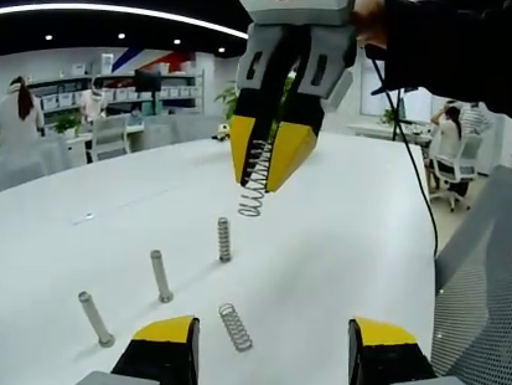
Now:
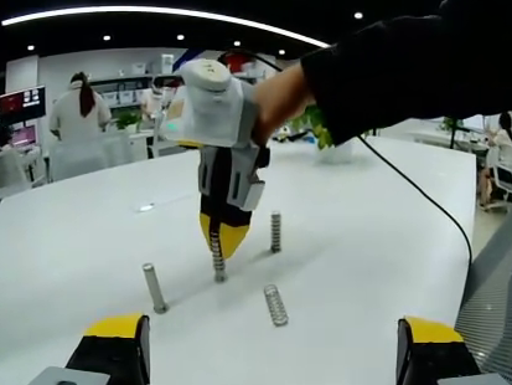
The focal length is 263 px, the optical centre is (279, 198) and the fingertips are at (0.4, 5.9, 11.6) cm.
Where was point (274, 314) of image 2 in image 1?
[235, 338]
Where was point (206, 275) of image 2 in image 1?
[150, 294]
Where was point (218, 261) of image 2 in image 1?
[161, 277]
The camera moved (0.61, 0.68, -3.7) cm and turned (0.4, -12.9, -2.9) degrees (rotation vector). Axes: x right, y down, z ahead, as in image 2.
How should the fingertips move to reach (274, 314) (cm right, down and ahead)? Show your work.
In image 1: (235, 338)
Lens distortion: too large to triangulate
Depth ≈ 24.7 cm
Right of the camera ≈ -0.5 cm
Down from the camera ≈ 11.7 cm
Offset = (right, down, depth) - fingertips = (-0.5, 11.7, 24.7) - (0.4, 5.9, 11.6) = (-0.9, 5.8, 13.1) cm
Between the fingers? no
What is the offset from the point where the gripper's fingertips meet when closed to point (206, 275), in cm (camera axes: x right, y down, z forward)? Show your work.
In image 1: (150, 294)
Lens distortion: too large to triangulate
Depth ≈ 31.6 cm
Right of the camera ≈ -9.3 cm
Down from the camera ≈ 9.7 cm
Offset = (right, down, depth) - fingertips = (-9.3, 9.7, 31.6) - (0.4, 5.9, 11.6) = (-9.7, 3.8, 20.0) cm
Between the fingers? no
